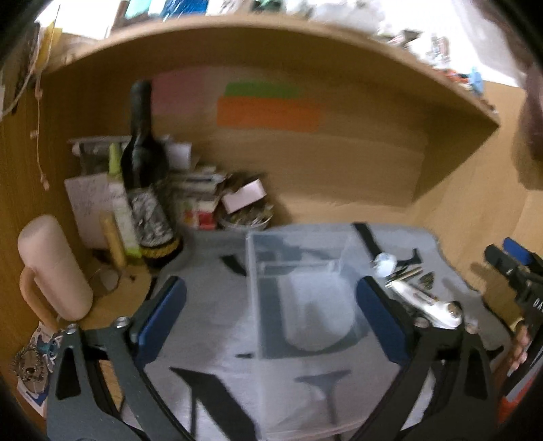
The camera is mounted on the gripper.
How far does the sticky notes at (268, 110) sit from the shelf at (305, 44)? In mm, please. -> About 196 mm.
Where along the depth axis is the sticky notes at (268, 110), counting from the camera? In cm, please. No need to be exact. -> About 36 cm.
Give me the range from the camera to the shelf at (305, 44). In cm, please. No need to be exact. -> About 17 cm.
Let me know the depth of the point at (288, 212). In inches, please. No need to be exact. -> About 19 in.
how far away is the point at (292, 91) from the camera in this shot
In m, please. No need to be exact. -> About 0.35 m.
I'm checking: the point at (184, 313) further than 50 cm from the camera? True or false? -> False.
